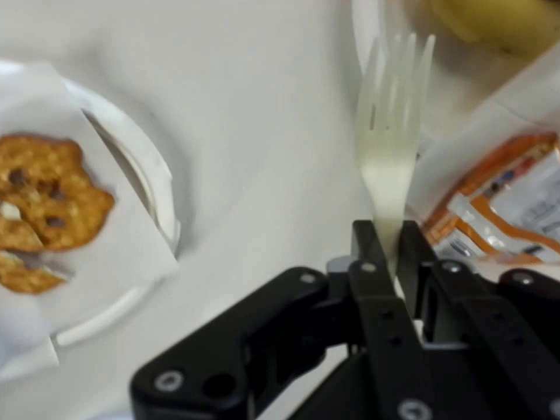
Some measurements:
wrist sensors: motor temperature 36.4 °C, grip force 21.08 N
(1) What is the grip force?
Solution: 21.08 N
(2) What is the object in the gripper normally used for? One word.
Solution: eating
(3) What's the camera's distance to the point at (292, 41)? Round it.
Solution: approximately 0.22 metres
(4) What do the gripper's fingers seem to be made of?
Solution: black plastic or metal
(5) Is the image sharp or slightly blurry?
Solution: slightly blurry
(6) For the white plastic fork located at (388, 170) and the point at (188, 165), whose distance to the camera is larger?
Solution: the point at (188, 165)
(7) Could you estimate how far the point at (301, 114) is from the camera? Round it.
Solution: approximately 0.24 metres
